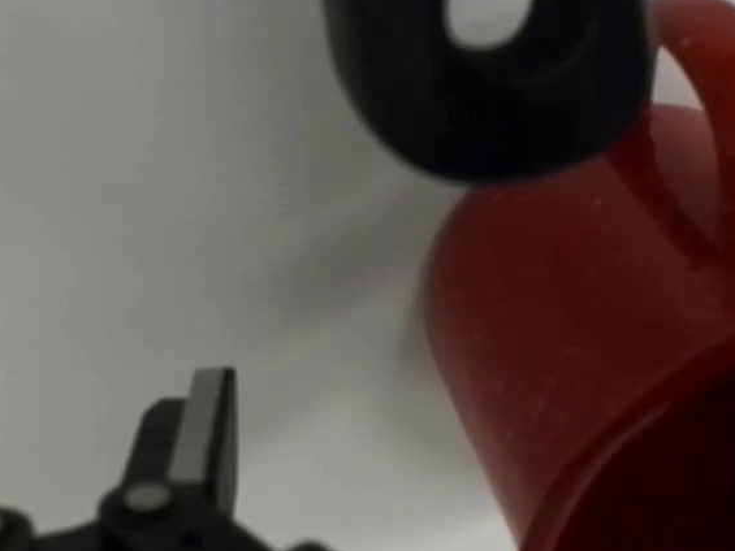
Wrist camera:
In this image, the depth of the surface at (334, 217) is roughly nineteen centimetres.
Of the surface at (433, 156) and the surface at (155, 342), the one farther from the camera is the surface at (155, 342).
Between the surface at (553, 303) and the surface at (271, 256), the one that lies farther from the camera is the surface at (271, 256).
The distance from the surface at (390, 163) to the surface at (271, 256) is three centimetres.
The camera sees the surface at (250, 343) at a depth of twenty centimetres.
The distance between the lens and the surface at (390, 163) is eighteen centimetres.
